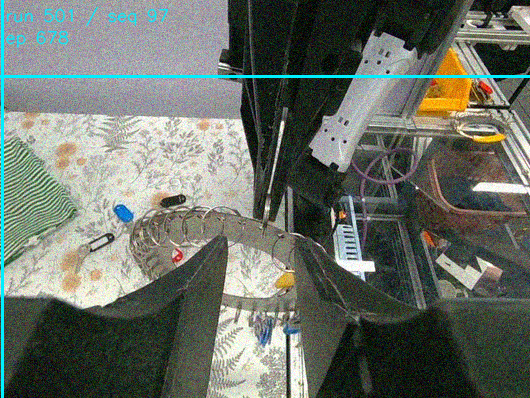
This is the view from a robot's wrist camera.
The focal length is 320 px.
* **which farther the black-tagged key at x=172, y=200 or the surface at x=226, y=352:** the black-tagged key at x=172, y=200
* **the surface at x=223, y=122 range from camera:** 76.0 cm
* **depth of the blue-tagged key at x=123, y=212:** 59.7 cm
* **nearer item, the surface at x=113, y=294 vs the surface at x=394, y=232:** the surface at x=113, y=294
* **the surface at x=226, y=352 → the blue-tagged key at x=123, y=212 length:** 31.6 cm
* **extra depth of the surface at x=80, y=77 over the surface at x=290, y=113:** 58.8 cm
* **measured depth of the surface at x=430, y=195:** 65.6 cm
